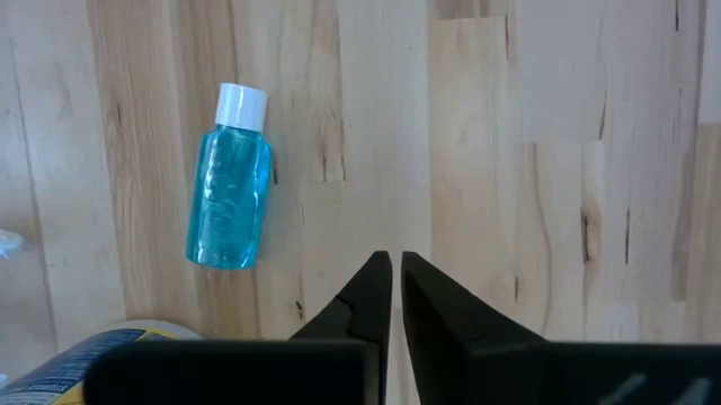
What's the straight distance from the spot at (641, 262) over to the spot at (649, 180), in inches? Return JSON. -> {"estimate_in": 1.7}
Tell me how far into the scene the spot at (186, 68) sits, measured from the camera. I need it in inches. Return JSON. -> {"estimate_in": 7.5}
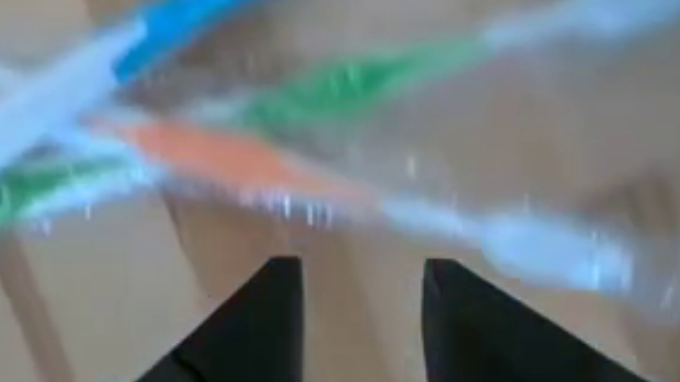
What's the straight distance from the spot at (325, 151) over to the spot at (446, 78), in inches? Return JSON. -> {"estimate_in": 1.3}
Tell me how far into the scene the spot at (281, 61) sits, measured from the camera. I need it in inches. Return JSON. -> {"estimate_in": 7.2}
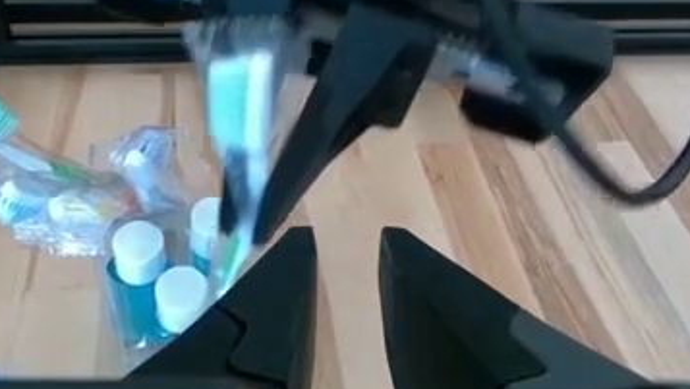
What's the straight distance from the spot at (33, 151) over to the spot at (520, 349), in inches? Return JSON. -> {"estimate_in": 8.5}
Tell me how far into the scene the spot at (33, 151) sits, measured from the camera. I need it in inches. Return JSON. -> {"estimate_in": 9.0}
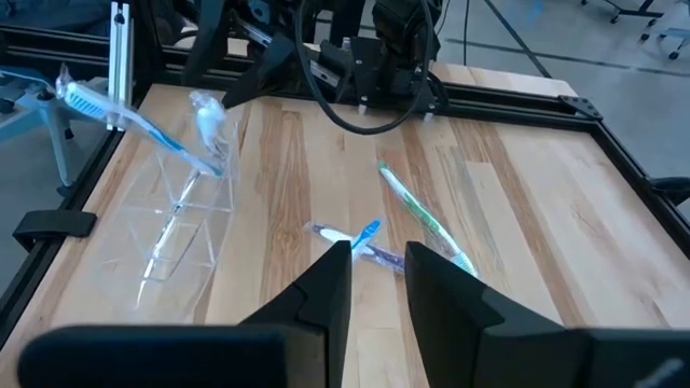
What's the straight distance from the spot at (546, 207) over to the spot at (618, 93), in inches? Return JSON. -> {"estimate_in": 130.4}
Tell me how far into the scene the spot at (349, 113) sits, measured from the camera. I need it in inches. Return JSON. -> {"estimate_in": 21.1}
